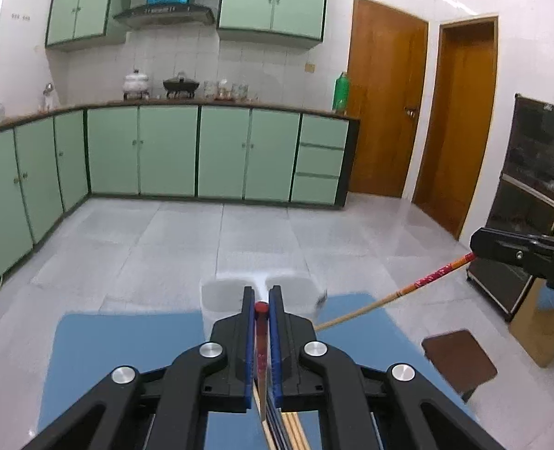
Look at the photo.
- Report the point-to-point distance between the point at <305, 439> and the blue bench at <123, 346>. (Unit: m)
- about 0.283 meters
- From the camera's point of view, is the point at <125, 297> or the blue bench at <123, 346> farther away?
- the point at <125, 297>
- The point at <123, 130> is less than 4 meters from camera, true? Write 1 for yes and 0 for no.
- 1
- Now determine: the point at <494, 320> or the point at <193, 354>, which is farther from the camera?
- the point at <494, 320>
